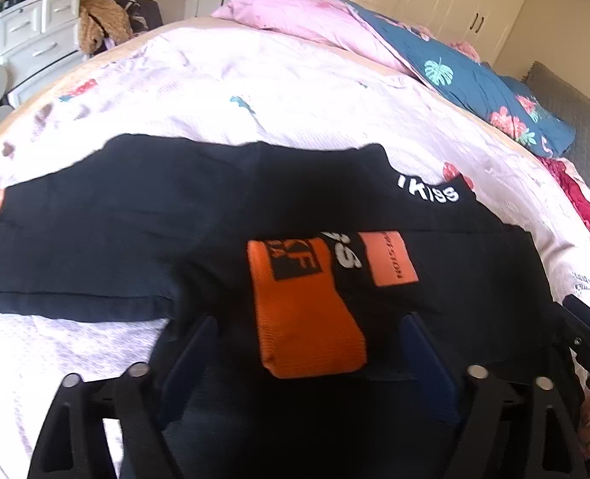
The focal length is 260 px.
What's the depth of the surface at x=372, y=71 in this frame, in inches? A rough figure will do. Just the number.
21
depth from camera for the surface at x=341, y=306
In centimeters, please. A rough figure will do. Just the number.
15
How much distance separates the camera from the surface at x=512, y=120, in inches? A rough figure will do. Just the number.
28
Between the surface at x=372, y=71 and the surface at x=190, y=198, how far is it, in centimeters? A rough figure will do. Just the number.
58
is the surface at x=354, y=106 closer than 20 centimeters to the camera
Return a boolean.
False
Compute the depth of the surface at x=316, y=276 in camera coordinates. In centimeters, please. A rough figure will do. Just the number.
16
